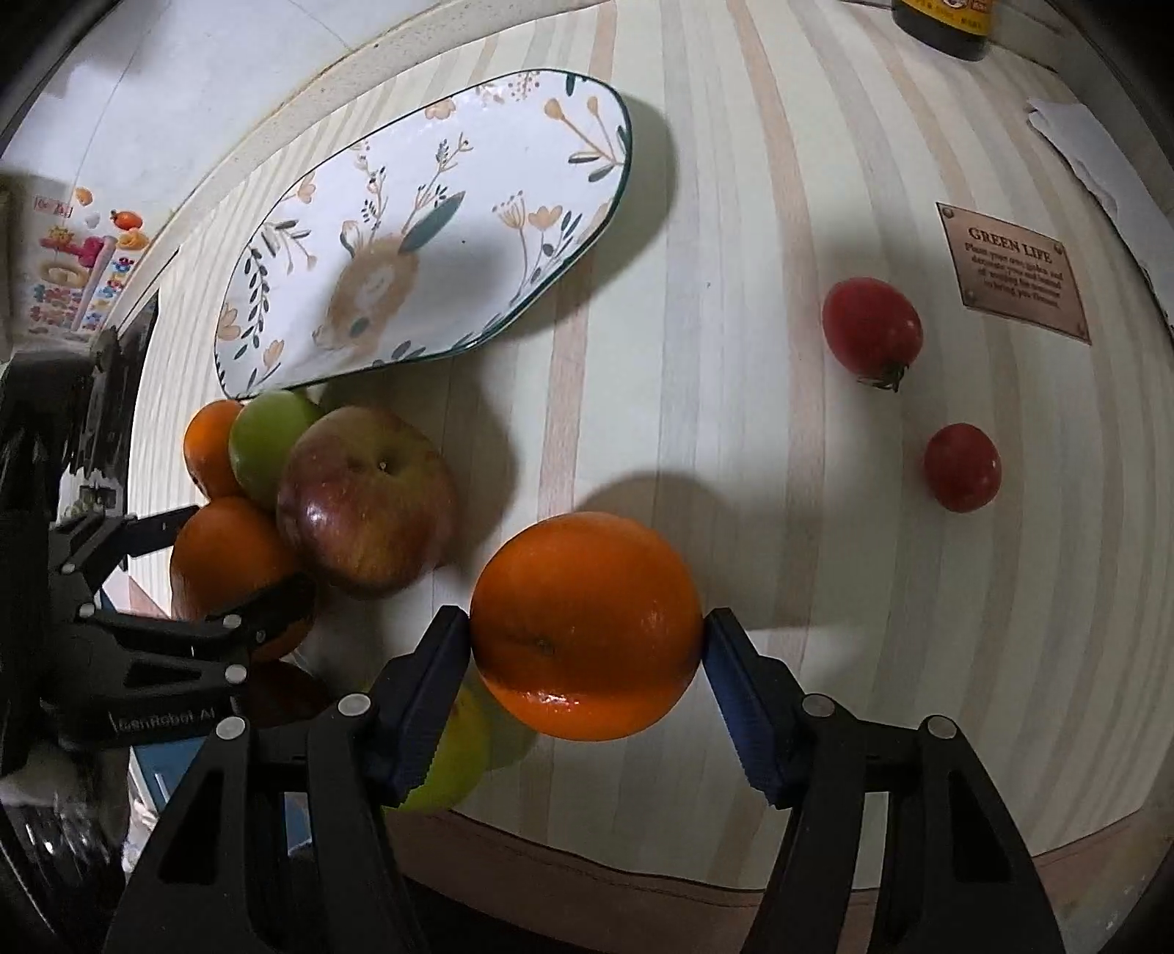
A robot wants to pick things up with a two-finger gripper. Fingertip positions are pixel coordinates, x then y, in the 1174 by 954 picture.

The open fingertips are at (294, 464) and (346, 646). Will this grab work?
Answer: No

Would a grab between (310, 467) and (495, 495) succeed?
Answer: Yes

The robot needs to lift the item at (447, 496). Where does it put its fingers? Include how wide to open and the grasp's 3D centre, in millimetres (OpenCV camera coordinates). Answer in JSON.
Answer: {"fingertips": [[381, 629], [387, 382]], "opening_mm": 86, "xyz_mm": [-69, 2, 143]}

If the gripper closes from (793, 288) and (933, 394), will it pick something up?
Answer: Yes

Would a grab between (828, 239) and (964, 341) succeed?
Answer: No

